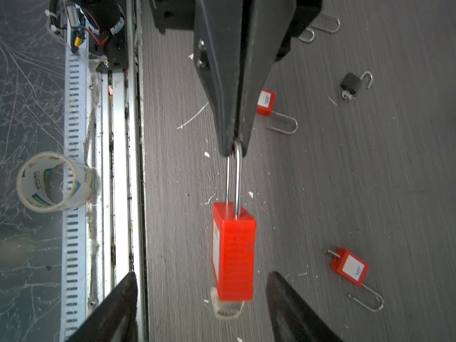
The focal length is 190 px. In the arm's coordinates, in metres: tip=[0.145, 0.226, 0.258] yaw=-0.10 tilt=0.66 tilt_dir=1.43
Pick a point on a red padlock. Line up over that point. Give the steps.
Red padlock: pixel (234, 253)
Spot straight below the gripper: (198, 229)
Gap right in the image ≈ 0.018 m
Gap up in the image ≈ 0.009 m (measured in the arm's xy plane; from this camera angle, the point appears below the landing spot)
Image right, in the arm's axes = (cos(yaw), sin(yaw)) = (cos(-0.10), sin(-0.10)) = (0.995, -0.100)
Image up, in the arm's axes = (-sin(yaw), cos(yaw)) = (0.100, 0.995)
Move = gap right · image right + gap up · image up = 0.018 · (0.995, -0.100) + 0.009 · (0.100, 0.995) = (0.019, 0.007) m
New position = tip + move = (0.145, 0.226) + (0.019, 0.007) = (0.164, 0.233) m
Length of the move = √(0.019² + 0.007²) = 0.02025 m
Already lined up (within 0.02 m)? 0.02025 ≥ 0.02, so no
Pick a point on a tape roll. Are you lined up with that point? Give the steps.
Tape roll: pixel (53, 180)
Spot straight below the gripper: (198, 229)
Gap right in the image ≈ -0.252 m
Gap up in the image ≈ 0.080 m
Image right, in the arm's axes = (cos(yaw), sin(yaw)) = (cos(-0.10), sin(-0.10)) = (0.995, -0.100)
Image up, in the arm's axes = (-sin(yaw), cos(yaw)) = (0.100, 0.995)
Move = gap right · image right + gap up · image up = -0.252 · (0.995, -0.100) + 0.080 · (0.100, 0.995) = (-0.243, 0.105) m
New position = tip + move = (0.145, 0.226) + (-0.243, 0.105) = (-0.098, 0.331) m
Length of the move = √((-0.243)² + 0.105²) = 0.265 m
Lined up (within 0.02 m)? 0.265 ≥ 0.02, so no
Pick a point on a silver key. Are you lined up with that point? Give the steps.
Silver key: pixel (227, 306)
Spot straight below the gripper: (198, 229)
Gap right in the image ≈ 0.015 m
Gap up in the image ≈ -0.021 m
Image right, in the arm's axes = (cos(yaw), sin(yaw)) = (cos(-0.10), sin(-0.10)) = (0.995, -0.100)
Image up, in the arm's axes = (-sin(yaw), cos(yaw)) = (0.100, 0.995)
Move = gap right · image right + gap up · image up = 0.015 · (0.995, -0.100) + (-0.021) · (0.100, 0.995) = (0.013, -0.022) m
New position = tip + move = (0.145, 0.226) + (0.013, -0.022) = (0.158, 0.204) m
Length of the move = √(0.013² + (-0.022)²) = 0.026 m
Lined up (within 0.02 m)? 0.026 ≥ 0.02, so no
